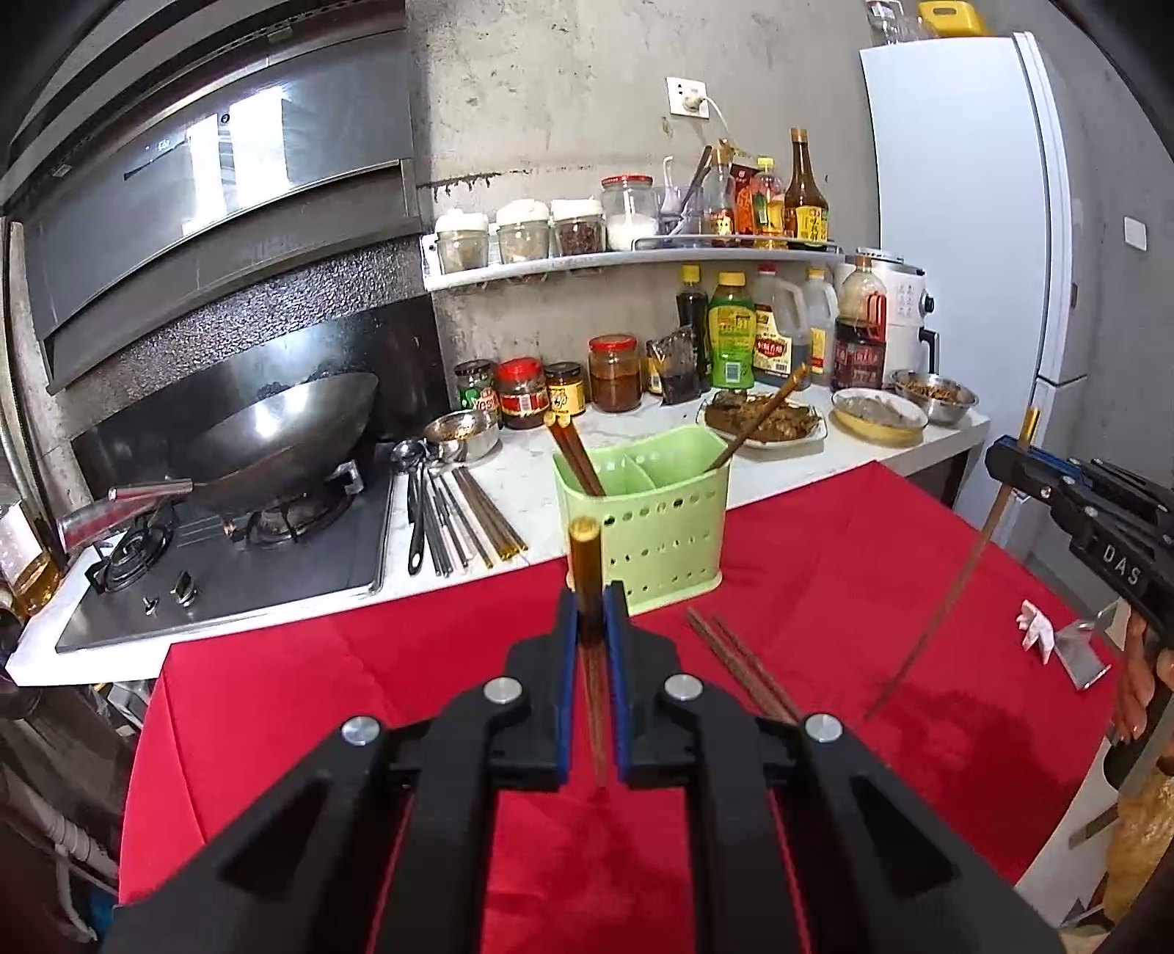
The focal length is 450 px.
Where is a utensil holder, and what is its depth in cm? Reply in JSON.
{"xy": [646, 514], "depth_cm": 34.9}
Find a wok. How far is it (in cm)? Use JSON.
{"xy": [287, 434], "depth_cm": 62.9}
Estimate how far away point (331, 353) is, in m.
0.679
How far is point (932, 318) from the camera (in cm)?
79.1
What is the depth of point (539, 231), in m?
0.611
